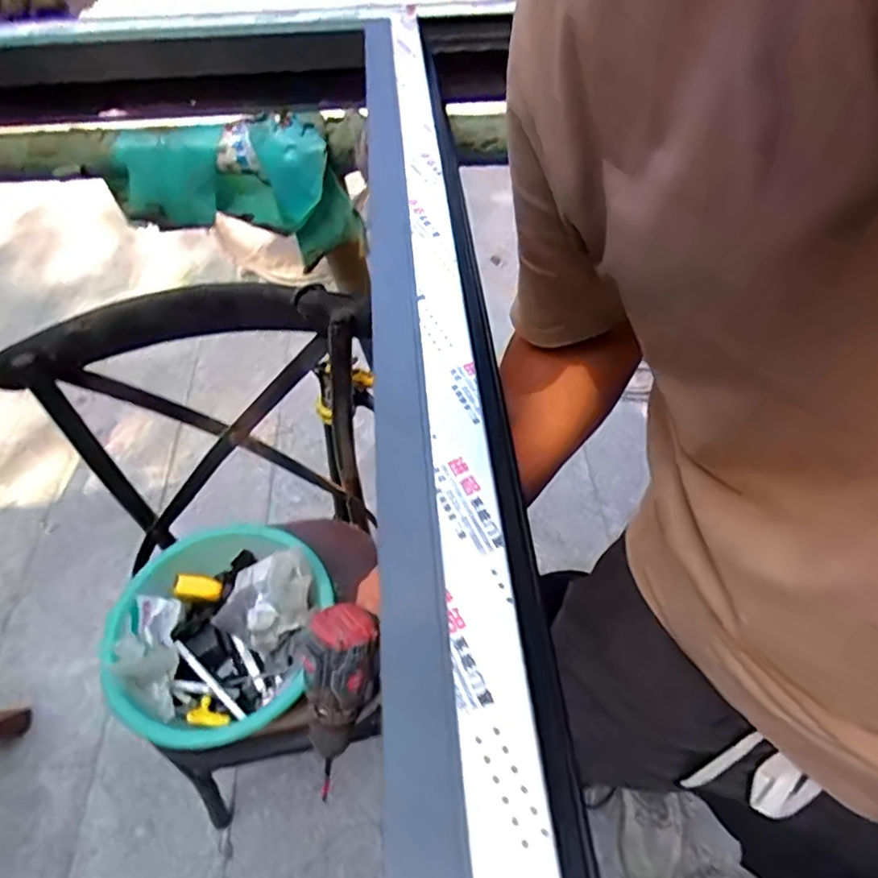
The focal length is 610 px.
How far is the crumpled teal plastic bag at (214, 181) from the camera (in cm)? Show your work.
Opposite edges: (105, 176), (353, 169)
Actual size ≈ 27.5 cm
Apparent size = √((353 − 105)² + (176 − 169)²) = 248 px
Depth = focal length × actual size / apparent size = 610 × 27.5 / 248 = 67.6 cm
